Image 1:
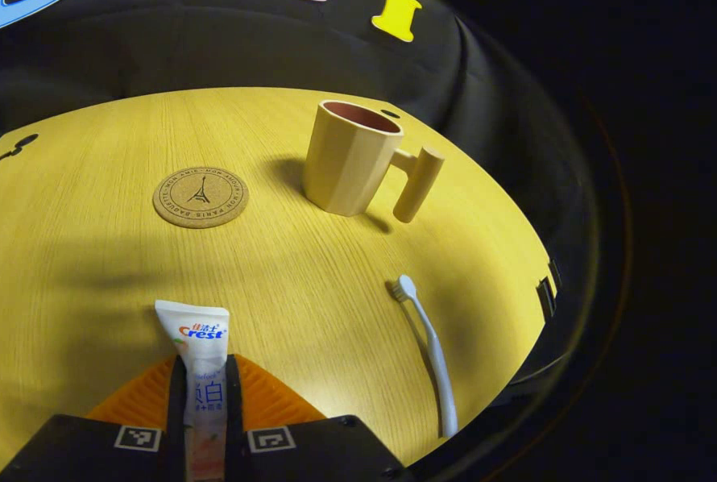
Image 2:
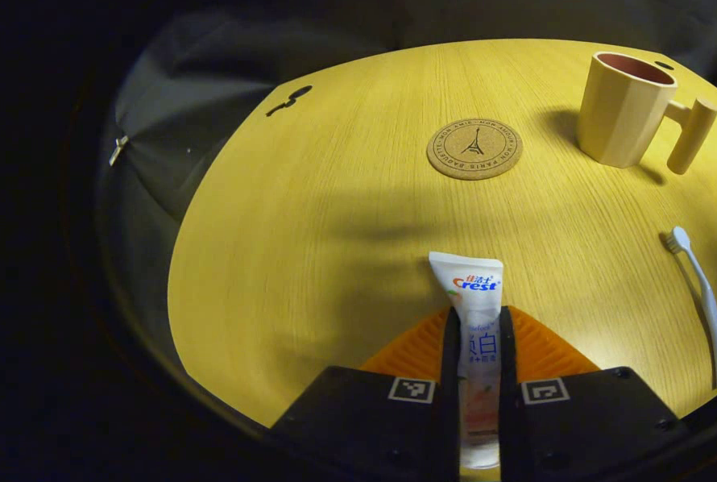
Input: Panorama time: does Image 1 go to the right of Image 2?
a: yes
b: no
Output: a
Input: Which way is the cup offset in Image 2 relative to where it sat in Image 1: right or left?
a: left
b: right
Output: b
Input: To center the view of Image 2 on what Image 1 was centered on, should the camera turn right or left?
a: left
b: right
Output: b
